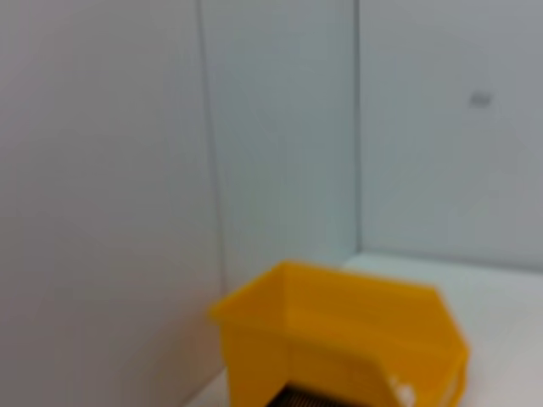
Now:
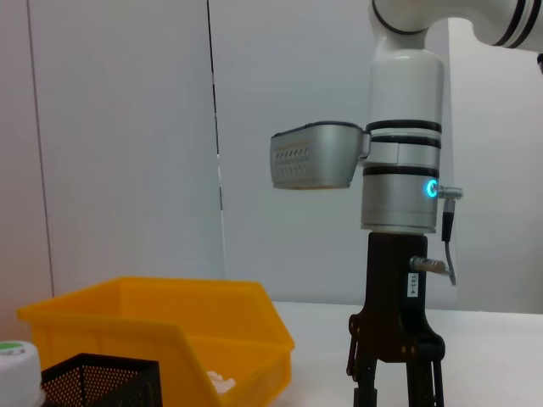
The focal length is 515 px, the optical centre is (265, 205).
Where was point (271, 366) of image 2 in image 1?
[453, 382]
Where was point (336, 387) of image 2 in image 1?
[504, 386]
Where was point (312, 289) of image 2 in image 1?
[451, 252]
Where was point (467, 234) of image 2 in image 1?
out of view
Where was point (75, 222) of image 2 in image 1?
[236, 209]
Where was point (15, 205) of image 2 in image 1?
[190, 204]
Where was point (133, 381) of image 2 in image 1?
out of view
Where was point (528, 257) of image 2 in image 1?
out of view
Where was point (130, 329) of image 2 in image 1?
[323, 350]
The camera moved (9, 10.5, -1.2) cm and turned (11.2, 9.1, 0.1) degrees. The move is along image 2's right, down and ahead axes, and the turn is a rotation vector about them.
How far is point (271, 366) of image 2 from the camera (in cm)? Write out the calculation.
Same point in image 1: (453, 382)
Lens distortion: small
With the camera's turn undone = (453, 382) rotated by (-11.2, -9.1, -0.1) degrees = (377, 493)
Disparity in y = 493 - 366 = 127 px
Pixels from centre = 493 - 205 = 288 px
Depth = (focal length * move down - pixels from centre * move ahead) / disparity = (515 * 10.5 - 288 * (-1.2)) / 127 = (5407.5 - (-345.6)) / 127 = 5753.1 / 127 = 45.3 cm
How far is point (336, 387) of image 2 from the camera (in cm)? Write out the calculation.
Same point in image 1: (504, 386)
Lens distortion: small
With the camera's turn undone = (504, 386) rotated by (-11.2, -9.1, -0.1) degrees = (428, 493)
Disparity in y = 493 - 387 = 106 px
Pixels from centre = 493 - 205 = 288 px
Depth = (focal length * move down - pixels from centre * move ahead) / disparity = (515 * 10.5 - 288 * (-1.2)) / 106 = (5407.5 - (-345.6)) / 106 = 5753.1 / 106 = 54.3 cm
